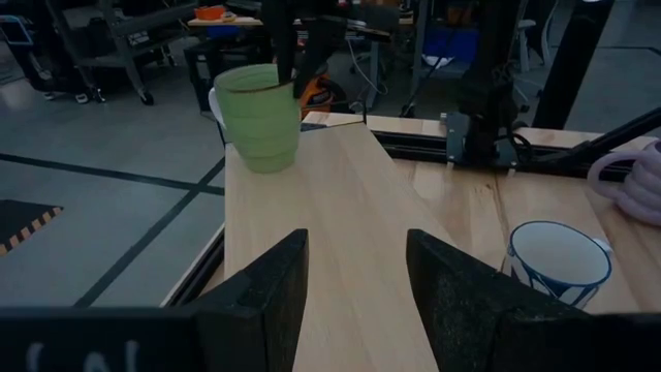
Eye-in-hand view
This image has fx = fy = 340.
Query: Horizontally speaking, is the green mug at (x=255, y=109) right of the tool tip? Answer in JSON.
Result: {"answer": false}
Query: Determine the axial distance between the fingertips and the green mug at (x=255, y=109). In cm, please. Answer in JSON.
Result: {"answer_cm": 23.9}
